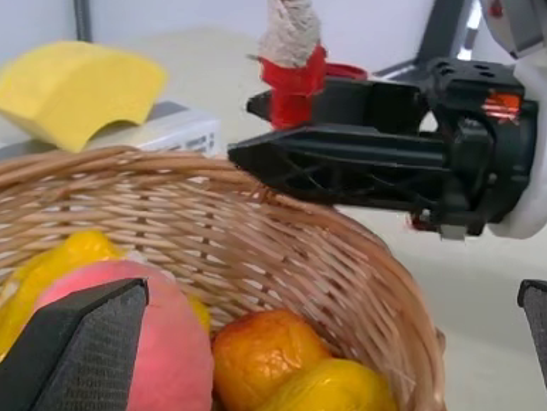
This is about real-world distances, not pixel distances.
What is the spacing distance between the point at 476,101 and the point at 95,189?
0.154 m

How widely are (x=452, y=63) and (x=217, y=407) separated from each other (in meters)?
0.163

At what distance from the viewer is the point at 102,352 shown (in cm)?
8.1

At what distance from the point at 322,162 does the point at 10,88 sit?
0.950 ft

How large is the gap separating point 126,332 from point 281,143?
0.101 m

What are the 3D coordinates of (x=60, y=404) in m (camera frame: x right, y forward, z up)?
(-0.026, 0.066, -0.024)

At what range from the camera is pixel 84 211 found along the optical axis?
24.3cm

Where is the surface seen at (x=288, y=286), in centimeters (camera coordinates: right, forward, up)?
(0.7, 24.7, -3.6)

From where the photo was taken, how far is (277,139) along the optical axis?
0.182 m

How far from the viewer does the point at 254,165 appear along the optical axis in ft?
0.618

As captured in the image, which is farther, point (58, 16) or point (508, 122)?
point (58, 16)

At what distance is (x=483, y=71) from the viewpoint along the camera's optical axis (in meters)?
0.195

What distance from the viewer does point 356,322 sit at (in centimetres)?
21.6

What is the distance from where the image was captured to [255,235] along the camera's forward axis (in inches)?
9.80

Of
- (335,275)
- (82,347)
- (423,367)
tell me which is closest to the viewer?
(82,347)

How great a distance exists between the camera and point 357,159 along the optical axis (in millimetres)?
176

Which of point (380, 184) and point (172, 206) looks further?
point (172, 206)
